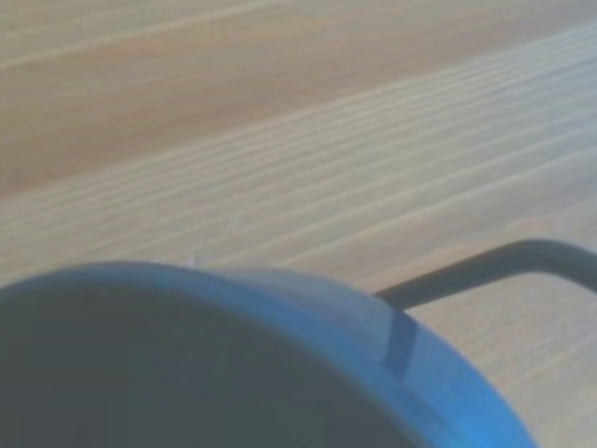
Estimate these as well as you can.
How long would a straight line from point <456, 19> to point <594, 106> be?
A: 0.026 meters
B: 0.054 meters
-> B
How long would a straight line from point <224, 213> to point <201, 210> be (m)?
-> 0.006 meters
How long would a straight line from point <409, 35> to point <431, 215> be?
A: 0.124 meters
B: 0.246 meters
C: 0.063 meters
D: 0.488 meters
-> C
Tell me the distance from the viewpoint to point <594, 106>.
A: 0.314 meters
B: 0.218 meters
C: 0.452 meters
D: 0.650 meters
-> A
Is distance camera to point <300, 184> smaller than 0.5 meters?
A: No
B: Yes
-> B
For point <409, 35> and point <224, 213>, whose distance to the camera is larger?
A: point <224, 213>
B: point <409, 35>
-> B
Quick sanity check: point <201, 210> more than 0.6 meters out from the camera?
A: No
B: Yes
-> A
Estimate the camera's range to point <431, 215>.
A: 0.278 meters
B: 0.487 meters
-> A
